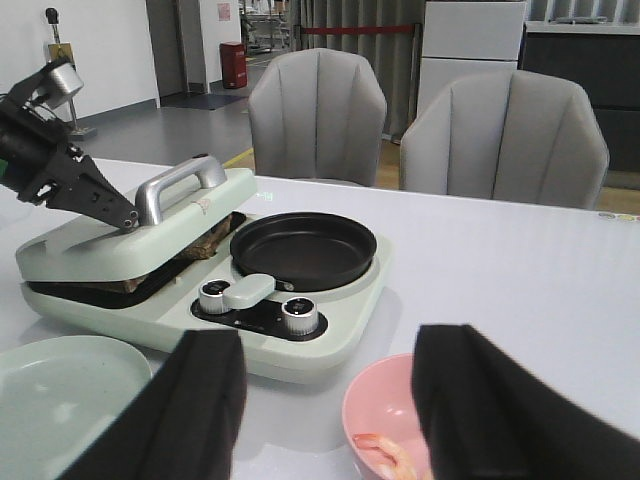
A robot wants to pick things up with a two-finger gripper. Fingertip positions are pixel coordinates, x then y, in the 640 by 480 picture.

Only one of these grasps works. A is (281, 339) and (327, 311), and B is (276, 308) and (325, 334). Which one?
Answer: A

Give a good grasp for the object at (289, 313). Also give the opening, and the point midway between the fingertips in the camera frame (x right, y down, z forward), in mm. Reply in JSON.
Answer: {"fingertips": [[280, 333], [323, 316]], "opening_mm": 45, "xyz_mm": [-13, 84, 432]}

